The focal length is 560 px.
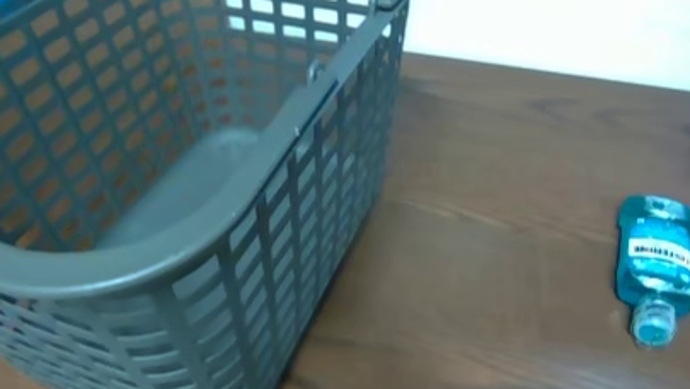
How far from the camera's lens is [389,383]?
462mm

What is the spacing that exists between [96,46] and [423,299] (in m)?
0.37

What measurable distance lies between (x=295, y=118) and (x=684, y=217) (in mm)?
460

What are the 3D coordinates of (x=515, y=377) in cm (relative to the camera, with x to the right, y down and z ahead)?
(14.6, 15.7, 46.1)

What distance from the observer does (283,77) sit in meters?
0.61

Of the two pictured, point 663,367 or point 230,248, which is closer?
point 230,248

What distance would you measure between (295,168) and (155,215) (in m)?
0.34

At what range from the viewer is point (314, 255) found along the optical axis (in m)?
0.40

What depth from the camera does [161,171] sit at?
24.28 inches

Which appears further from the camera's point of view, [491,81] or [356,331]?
[491,81]

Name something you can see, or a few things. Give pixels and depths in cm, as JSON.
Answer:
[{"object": "grey basket", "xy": [201, 338], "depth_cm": 27.5}]

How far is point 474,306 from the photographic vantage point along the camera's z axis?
0.52 m

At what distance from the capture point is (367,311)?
1.702 feet

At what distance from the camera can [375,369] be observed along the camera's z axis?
1.545 ft

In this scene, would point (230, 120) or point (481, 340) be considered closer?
point (481, 340)

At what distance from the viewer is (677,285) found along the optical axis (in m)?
0.48

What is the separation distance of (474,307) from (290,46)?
325 mm

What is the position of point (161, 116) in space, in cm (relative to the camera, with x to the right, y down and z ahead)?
(-19.6, -8.2, 60.2)
